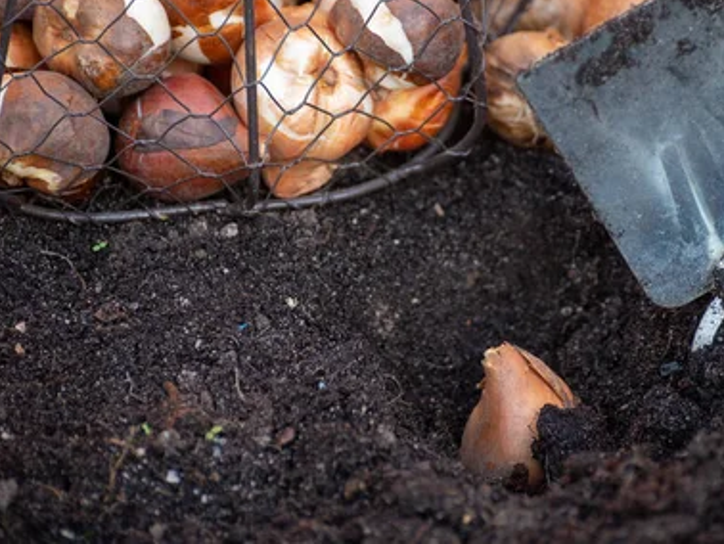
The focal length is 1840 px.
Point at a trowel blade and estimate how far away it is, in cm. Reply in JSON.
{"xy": [673, 133], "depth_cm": 63.8}
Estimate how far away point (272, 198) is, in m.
0.682
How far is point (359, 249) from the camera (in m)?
0.684
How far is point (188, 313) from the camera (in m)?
0.647
